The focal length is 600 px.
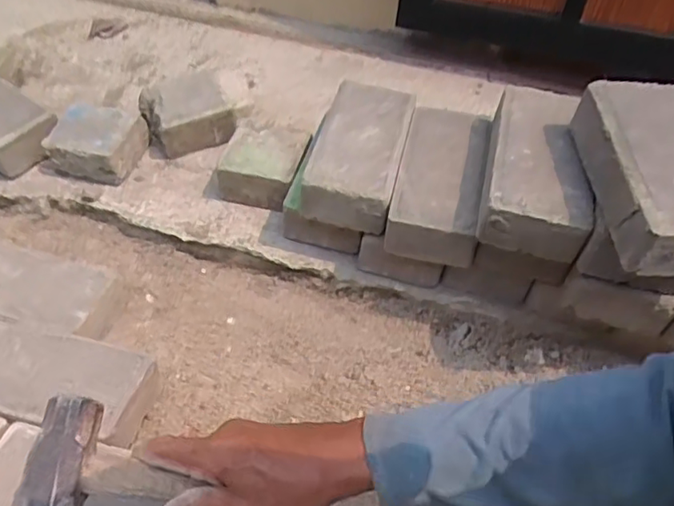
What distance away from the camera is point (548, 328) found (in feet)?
2.455

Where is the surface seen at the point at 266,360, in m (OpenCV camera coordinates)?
(-0.083, 0.128, 0.717)

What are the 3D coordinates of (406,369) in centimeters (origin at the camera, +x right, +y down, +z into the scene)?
(8.2, 13.7, 71.2)

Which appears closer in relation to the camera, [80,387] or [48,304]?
[80,387]

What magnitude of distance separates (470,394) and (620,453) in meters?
0.344

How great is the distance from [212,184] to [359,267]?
0.229 m

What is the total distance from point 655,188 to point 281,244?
1.414 ft

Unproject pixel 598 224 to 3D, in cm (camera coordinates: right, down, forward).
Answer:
(25.7, -2.8, 59.3)

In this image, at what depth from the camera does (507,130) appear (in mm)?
671

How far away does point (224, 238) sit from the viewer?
31.16 inches

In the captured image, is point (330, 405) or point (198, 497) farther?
point (330, 405)

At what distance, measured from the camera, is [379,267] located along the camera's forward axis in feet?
2.471

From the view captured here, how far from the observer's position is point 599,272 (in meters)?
0.620

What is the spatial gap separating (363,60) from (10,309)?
0.678 m

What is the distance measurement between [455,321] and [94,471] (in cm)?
47.1

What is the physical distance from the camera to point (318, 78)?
0.968m

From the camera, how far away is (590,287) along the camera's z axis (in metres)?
0.637

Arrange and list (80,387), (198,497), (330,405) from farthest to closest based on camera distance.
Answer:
(330,405)
(80,387)
(198,497)

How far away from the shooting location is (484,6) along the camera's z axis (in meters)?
1.017

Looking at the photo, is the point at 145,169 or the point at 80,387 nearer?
the point at 80,387

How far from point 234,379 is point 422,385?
0.712 ft

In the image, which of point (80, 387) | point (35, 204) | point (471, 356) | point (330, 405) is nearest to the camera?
point (80, 387)

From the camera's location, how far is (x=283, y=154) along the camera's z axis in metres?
0.781
